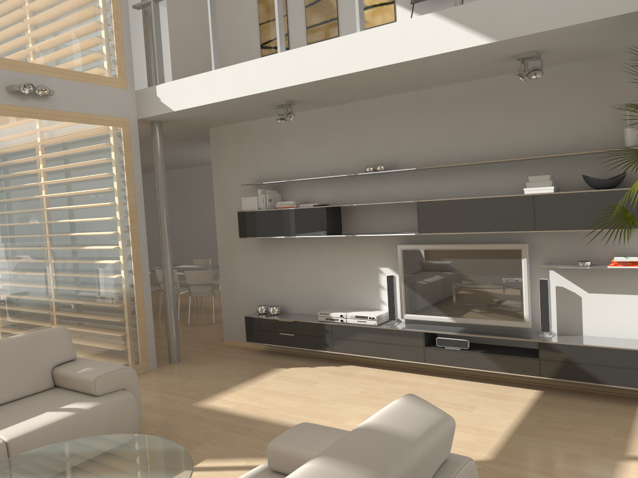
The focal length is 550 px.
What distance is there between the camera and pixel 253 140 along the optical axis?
642 centimetres

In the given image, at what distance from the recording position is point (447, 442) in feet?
7.28

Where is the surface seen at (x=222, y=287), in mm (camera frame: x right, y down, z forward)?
(-1213, 612, 6915)

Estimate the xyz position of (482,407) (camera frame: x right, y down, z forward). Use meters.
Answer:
(1.29, 1.33, 4.36)

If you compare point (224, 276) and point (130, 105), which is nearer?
point (130, 105)

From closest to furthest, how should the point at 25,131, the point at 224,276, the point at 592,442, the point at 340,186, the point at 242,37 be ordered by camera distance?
the point at 592,442 → the point at 25,131 → the point at 340,186 → the point at 242,37 → the point at 224,276

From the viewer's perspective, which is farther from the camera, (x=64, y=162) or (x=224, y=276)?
(x=224, y=276)

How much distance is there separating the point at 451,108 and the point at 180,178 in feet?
28.8

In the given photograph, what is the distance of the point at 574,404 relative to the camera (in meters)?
4.31

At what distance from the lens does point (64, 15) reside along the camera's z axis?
5222 mm

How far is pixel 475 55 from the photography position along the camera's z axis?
13.3 ft

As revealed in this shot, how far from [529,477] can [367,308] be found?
2689 millimetres

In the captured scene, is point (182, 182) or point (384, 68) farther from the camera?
point (182, 182)

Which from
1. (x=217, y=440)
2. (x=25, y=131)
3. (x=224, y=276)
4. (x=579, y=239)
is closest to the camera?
(x=217, y=440)

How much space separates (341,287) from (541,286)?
6.77 ft

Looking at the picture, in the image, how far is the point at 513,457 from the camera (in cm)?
350

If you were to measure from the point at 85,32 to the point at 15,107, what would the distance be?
1097 millimetres

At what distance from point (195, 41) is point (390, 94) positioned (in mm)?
2858

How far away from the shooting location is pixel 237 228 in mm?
6685

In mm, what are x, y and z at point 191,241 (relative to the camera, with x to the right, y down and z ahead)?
(-2919, 64, 12660)

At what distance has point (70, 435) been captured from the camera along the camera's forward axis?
11.6 feet

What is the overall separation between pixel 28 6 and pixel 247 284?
360 centimetres

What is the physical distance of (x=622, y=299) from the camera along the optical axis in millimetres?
4408
